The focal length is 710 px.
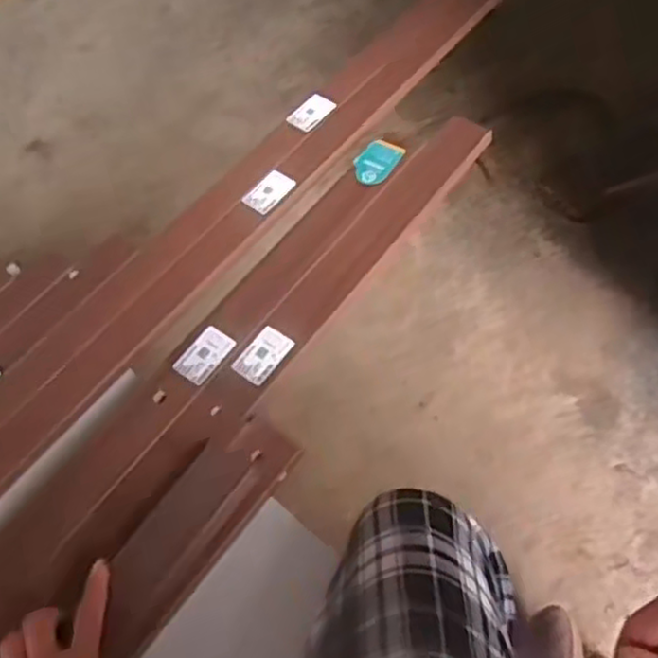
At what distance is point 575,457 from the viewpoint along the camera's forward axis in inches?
42.63

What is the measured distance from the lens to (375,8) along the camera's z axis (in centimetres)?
168.5

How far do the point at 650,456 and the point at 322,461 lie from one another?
1.681 ft

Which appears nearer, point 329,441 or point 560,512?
point 560,512

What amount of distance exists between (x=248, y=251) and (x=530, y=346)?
0.571m

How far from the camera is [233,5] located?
1696 mm

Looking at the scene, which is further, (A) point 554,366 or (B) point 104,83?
(B) point 104,83

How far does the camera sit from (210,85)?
5.343 feet

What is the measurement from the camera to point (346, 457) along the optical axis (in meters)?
1.176

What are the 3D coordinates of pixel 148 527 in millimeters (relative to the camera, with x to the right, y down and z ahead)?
(-158, 174, 645)

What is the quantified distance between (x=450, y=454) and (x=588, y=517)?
21.7cm

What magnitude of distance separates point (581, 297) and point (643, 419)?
23.7 centimetres

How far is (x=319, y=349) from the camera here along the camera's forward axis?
3.984ft

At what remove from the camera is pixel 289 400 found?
1.217m

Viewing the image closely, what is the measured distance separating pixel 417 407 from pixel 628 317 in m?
0.396

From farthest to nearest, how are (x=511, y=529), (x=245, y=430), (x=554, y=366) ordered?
(x=554, y=366), (x=511, y=529), (x=245, y=430)

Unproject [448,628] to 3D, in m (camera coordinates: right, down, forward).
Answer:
(0.086, 0.213, 0.520)

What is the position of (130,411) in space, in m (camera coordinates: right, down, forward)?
(-0.213, 0.087, 0.778)

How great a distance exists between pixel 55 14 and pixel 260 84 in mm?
928

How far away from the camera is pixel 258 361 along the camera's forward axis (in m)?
0.751

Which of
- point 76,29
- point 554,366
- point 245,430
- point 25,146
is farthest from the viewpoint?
point 76,29

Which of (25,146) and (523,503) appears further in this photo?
(25,146)

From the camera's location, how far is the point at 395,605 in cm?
52.9
